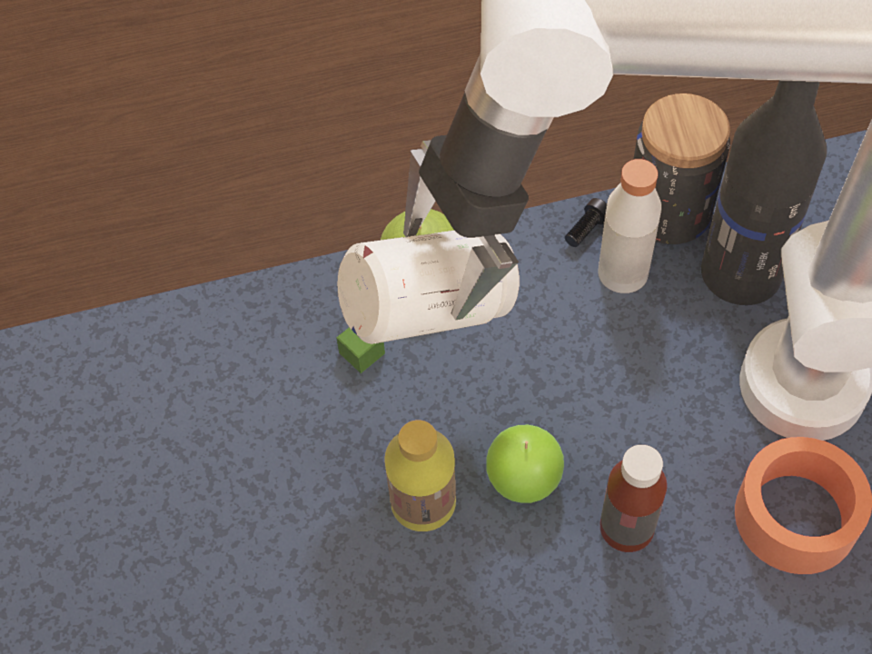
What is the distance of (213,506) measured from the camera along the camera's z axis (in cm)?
113.4

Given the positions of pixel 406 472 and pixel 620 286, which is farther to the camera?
pixel 620 286

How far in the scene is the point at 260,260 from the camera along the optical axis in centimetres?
217.4

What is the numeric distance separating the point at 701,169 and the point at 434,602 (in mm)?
442

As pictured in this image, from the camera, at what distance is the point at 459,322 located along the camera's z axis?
3.407 ft

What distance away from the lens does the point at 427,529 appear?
1113 millimetres

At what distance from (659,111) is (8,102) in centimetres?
154.5

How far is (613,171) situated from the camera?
225.0 centimetres

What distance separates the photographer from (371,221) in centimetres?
220.9

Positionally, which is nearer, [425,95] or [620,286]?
[620,286]

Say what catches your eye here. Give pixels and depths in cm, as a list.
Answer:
- bottle (630, 229): 114.9 cm

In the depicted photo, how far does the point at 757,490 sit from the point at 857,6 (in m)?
0.43

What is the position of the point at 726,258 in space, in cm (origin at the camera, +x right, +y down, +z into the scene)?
(25.9, -6.1, 117.9)

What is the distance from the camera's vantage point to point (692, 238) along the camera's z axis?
1.25 m

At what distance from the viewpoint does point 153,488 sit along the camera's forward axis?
1145 mm

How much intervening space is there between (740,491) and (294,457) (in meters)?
0.38

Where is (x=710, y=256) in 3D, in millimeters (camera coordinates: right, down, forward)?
(250, -64, 1204)

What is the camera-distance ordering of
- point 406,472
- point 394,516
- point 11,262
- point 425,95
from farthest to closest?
point 425,95 > point 11,262 > point 394,516 > point 406,472
